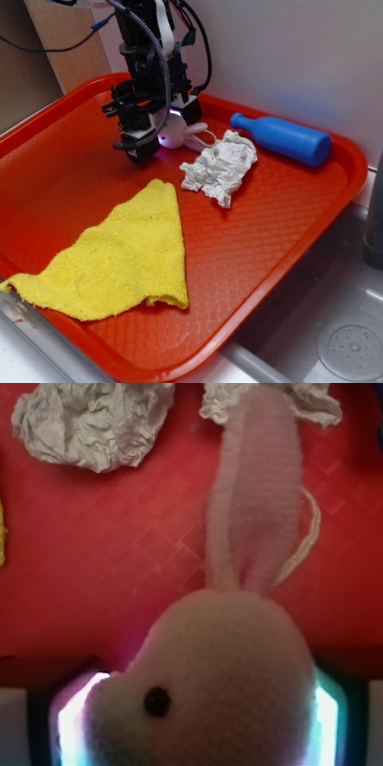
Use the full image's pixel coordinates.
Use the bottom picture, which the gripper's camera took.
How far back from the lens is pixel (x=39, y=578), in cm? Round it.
7
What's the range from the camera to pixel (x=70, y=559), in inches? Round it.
3
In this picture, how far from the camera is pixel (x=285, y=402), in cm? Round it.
6
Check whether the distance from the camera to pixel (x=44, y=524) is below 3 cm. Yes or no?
no
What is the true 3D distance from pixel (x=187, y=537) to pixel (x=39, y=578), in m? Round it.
0.04
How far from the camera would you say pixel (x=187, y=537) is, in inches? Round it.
3
